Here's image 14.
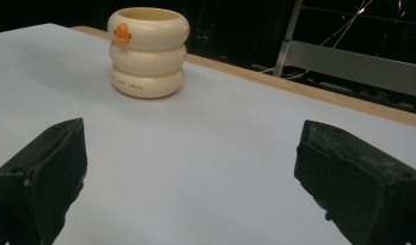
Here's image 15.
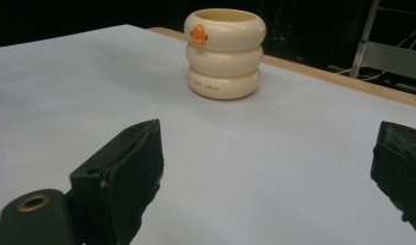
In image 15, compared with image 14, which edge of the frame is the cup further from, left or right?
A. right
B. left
B
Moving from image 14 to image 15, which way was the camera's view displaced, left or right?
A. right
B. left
B
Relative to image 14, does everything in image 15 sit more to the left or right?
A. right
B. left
A
